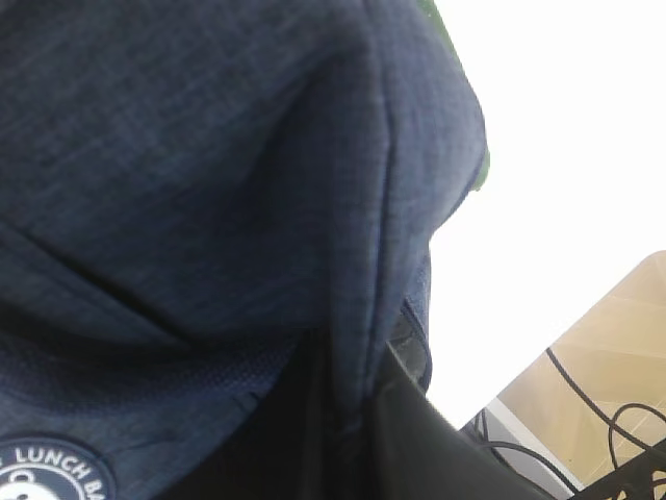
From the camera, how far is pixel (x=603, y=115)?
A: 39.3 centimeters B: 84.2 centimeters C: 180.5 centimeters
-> A: 39.3 centimeters
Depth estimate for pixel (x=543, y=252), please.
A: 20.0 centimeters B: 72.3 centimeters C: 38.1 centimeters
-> C: 38.1 centimeters
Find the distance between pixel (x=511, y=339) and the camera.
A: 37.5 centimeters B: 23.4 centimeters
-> A: 37.5 centimeters
